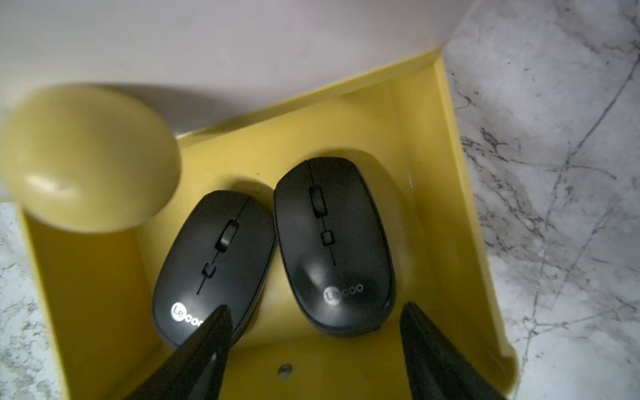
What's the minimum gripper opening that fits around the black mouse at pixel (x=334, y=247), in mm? The physical width of the black mouse at pixel (x=334, y=247) comes out to 56 mm.
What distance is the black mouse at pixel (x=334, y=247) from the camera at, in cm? The black mouse at pixel (x=334, y=247) lies at roughly 11.8 cm from the camera.
